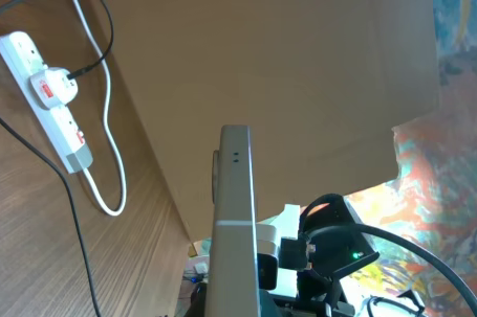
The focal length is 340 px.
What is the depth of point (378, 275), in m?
2.91
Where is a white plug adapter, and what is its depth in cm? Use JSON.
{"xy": [56, 89], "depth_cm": 45.0}
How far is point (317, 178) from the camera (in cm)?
98.3
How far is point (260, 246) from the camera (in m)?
0.20
